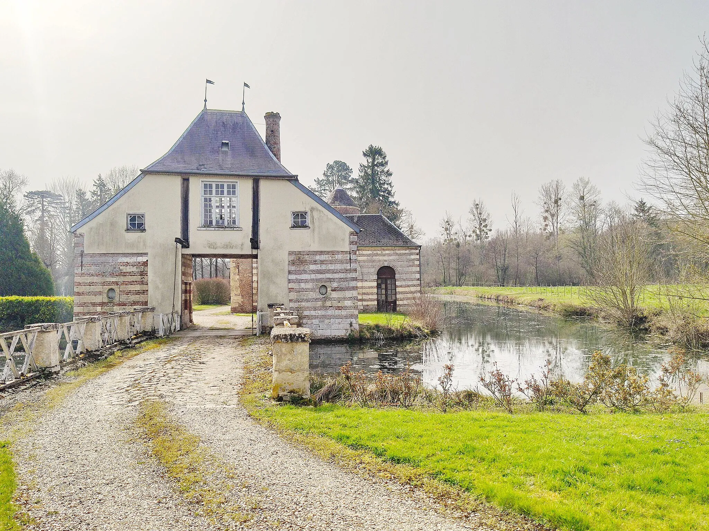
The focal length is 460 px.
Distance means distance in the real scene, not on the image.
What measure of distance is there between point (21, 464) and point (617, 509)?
5399 mm

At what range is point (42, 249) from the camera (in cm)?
3553

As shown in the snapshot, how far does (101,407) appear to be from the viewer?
21.8ft

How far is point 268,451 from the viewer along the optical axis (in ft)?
16.0

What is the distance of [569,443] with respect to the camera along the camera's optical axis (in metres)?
5.18

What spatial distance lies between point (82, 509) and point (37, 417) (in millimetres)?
3169

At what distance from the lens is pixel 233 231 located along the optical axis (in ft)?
51.2

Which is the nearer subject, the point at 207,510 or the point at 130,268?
the point at 207,510

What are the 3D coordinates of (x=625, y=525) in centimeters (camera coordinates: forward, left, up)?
(336, -198, -190)

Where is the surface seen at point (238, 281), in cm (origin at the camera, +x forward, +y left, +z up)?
(2511, 634, -90)

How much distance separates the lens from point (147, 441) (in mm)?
5211

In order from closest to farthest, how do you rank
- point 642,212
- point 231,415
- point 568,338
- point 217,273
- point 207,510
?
point 207,510 < point 231,415 < point 568,338 < point 642,212 < point 217,273

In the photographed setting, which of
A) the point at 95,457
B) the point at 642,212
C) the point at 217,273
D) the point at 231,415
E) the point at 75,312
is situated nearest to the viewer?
the point at 95,457

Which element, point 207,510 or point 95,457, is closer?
point 207,510

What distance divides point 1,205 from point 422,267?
46.5m

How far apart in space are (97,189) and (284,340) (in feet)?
141

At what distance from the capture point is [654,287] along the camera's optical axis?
2217cm

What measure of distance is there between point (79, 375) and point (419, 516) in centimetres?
764

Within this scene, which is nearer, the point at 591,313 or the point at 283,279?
the point at 283,279

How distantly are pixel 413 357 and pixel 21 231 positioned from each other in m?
21.5

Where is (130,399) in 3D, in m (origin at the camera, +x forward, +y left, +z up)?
(7.04, 3.43, -2.06)

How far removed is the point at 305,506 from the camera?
368cm

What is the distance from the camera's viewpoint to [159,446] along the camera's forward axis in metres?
5.03
